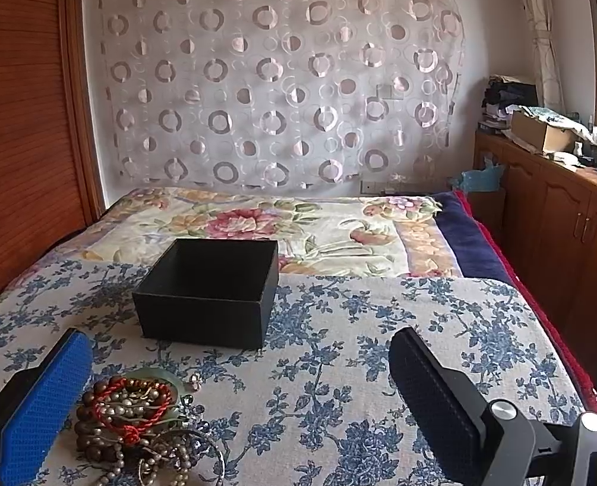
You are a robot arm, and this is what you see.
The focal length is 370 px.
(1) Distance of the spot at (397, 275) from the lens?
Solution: 987mm
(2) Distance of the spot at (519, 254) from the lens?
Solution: 1599mm
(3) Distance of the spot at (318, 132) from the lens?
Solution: 2110mm
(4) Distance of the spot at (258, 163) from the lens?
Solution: 2193mm
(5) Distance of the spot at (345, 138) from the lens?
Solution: 2119mm
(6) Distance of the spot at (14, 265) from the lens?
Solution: 912mm
